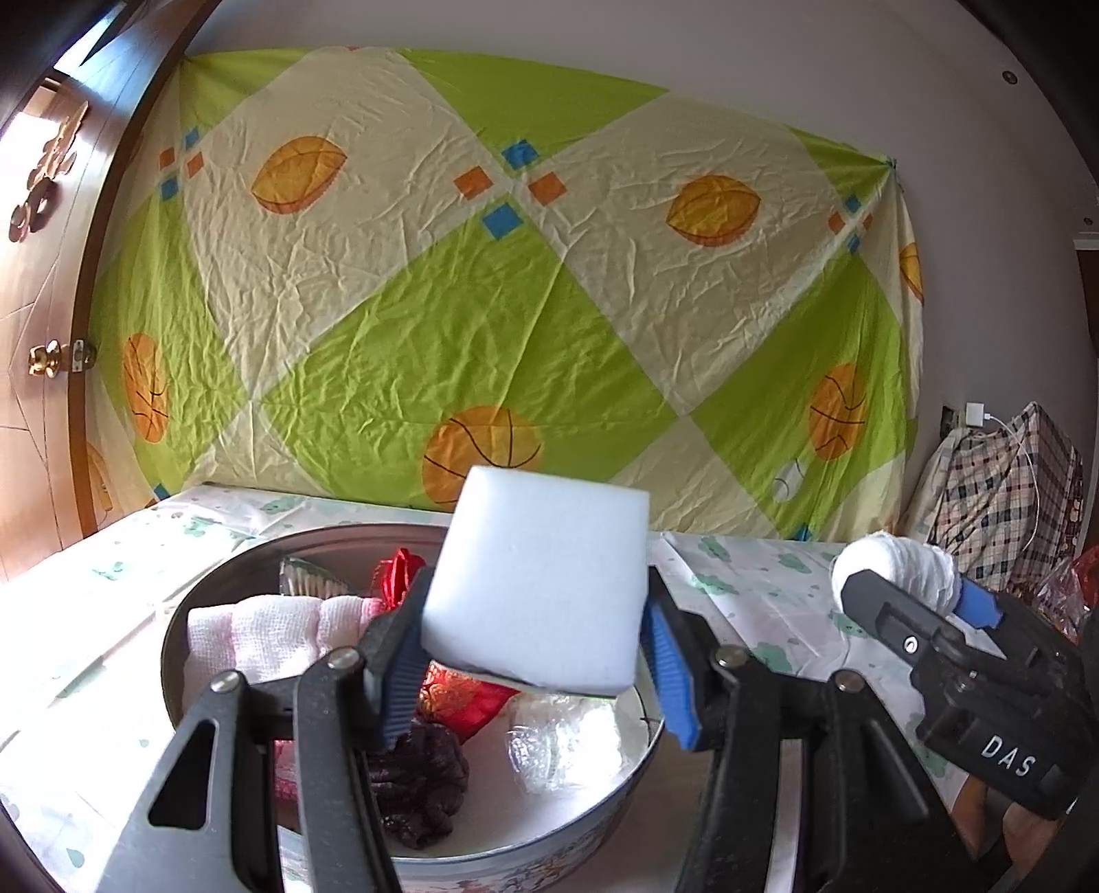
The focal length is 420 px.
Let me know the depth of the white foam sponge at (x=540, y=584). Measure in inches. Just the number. 3.9
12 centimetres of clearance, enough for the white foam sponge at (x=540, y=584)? yes
